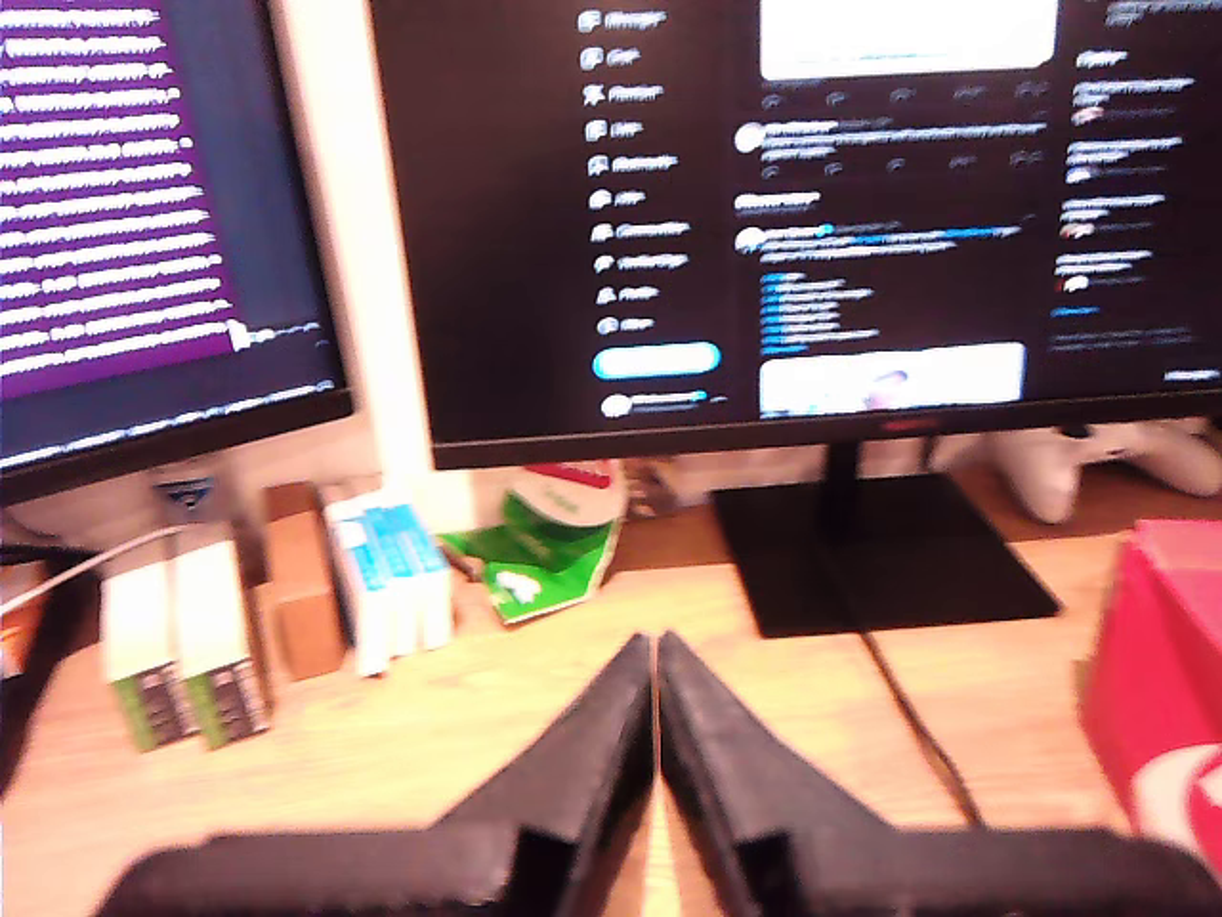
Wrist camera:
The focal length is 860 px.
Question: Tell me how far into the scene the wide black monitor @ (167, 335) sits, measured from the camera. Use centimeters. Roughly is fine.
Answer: ~46 centimeters.

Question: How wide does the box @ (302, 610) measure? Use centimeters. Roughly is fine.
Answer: ~3 centimeters.

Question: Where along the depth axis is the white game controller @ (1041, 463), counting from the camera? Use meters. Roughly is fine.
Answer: ~0.63 meters.

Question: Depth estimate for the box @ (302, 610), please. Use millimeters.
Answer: ~483 millimeters.

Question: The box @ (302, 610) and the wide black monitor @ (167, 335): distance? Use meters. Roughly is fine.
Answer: ~0.16 meters.

